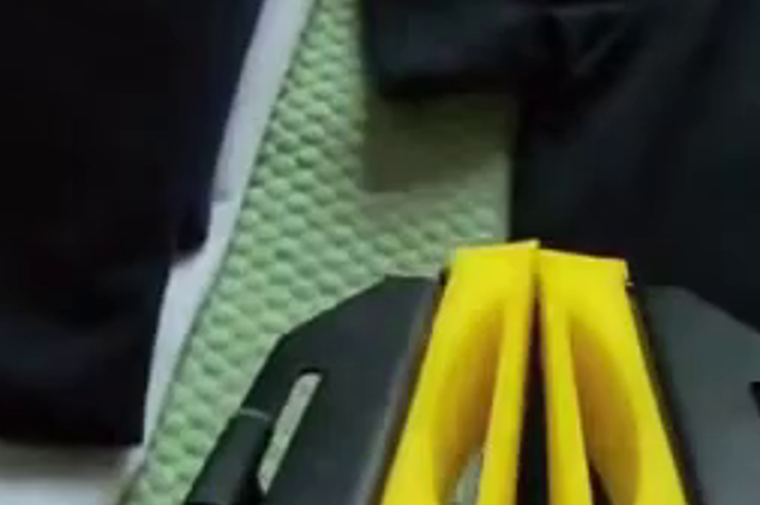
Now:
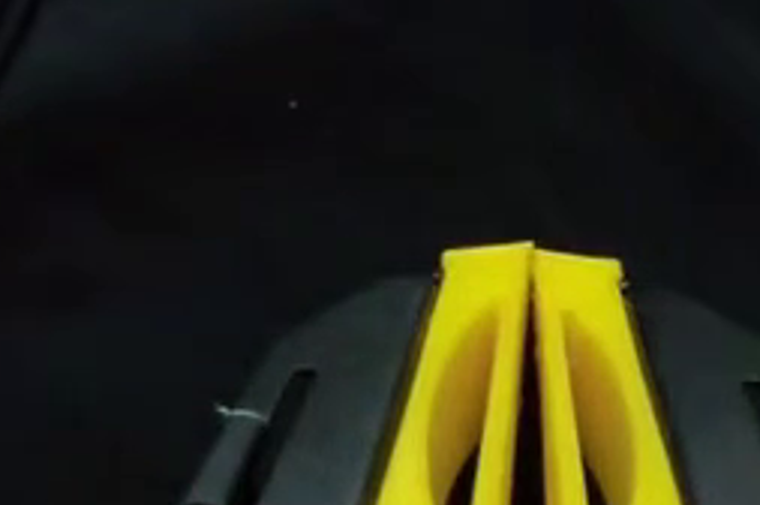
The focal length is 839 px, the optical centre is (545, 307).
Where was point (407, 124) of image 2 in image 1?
out of view
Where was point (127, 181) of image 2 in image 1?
out of view
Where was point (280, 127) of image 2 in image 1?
out of view
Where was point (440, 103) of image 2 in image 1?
out of view
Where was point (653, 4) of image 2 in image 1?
out of view
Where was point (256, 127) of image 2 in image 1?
out of view
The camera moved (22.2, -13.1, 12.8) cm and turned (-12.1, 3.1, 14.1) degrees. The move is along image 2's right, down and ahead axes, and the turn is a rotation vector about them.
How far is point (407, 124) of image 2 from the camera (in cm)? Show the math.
In image 1: out of view, so can't triangulate
Depth by eye ≈ 20.2 cm
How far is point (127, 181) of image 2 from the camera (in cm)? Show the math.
In image 1: out of view, so can't triangulate
Depth by eye ≈ 18.5 cm
